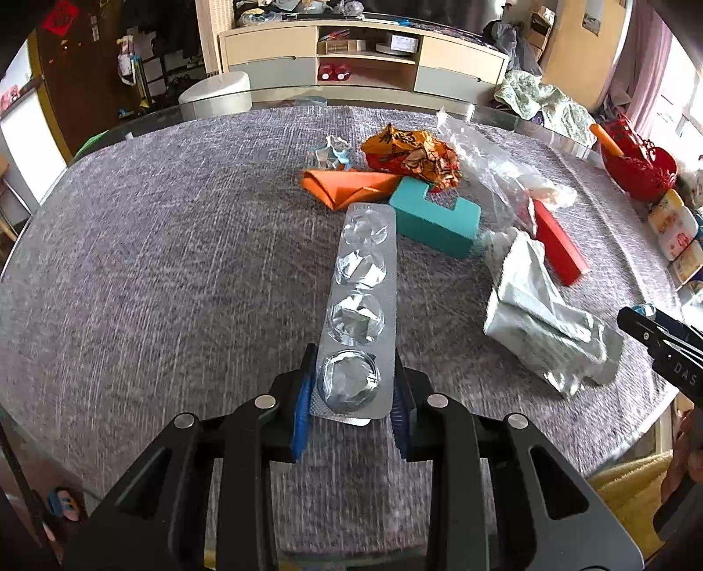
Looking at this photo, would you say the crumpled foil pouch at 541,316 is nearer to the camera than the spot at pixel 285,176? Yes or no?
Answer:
Yes
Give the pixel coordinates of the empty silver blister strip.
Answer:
358,316
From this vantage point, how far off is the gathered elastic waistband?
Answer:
No gathered elastic waistband in view, so I can't say.
